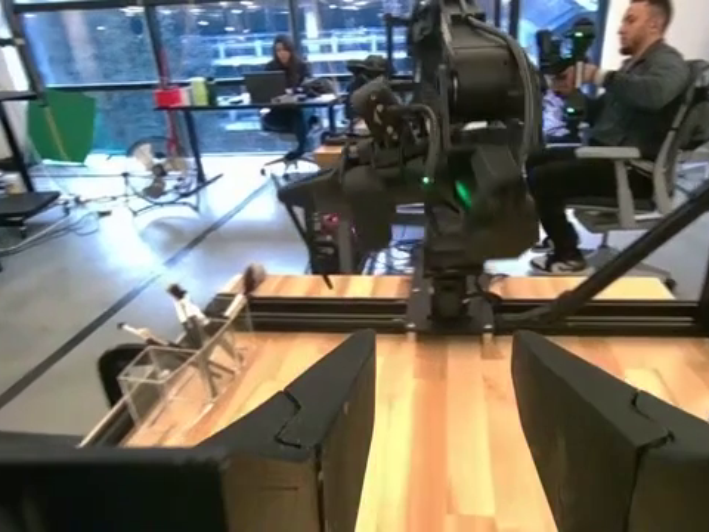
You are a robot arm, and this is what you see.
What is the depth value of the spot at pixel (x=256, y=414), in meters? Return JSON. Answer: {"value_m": 0.07}
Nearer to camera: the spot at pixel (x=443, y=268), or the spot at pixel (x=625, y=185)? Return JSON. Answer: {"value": "spot at pixel (x=443, y=268)"}
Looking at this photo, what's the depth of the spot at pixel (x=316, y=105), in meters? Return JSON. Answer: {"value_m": 3.82}
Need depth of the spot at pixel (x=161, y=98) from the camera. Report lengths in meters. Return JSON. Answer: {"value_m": 4.03}
